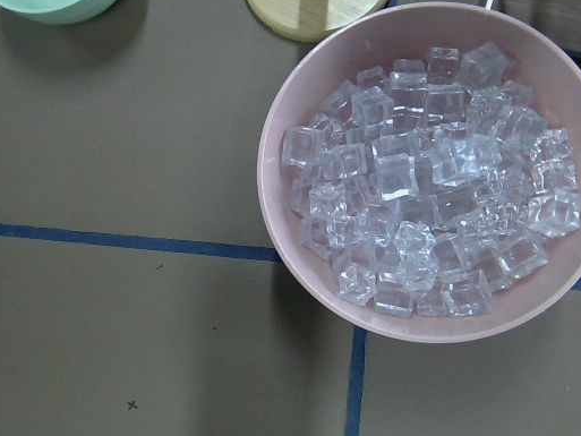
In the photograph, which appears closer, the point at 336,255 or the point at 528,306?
the point at 528,306

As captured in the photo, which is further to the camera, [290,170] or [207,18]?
[207,18]

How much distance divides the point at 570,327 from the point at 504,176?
0.129 metres

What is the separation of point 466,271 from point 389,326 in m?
0.065

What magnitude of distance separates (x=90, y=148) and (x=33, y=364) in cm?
17.9

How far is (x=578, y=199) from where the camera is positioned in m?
0.317

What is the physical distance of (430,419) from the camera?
0.371m

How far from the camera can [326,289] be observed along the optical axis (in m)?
0.324

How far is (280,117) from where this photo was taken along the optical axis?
13.11 inches

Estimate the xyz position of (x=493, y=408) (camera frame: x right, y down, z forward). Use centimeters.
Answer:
(14.4, 13.5, 36.9)

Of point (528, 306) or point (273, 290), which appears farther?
point (273, 290)

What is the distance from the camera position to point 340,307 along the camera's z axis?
1.013 ft

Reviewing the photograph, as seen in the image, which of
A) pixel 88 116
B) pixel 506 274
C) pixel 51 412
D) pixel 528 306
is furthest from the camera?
pixel 88 116

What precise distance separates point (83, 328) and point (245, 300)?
5.17 inches

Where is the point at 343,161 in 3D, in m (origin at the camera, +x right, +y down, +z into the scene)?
(0.035, -0.038, 0.351)

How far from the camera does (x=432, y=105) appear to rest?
1.142 feet

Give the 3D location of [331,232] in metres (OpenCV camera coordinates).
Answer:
(0.027, 0.010, 0.343)

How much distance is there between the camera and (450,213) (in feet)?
1.093

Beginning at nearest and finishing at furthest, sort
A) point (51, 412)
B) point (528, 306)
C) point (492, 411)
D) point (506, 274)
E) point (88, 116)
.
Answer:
point (528, 306)
point (506, 274)
point (492, 411)
point (51, 412)
point (88, 116)

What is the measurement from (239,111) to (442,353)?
244 mm

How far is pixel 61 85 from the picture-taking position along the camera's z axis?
0.447 meters

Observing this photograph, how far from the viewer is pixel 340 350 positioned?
0.386 meters
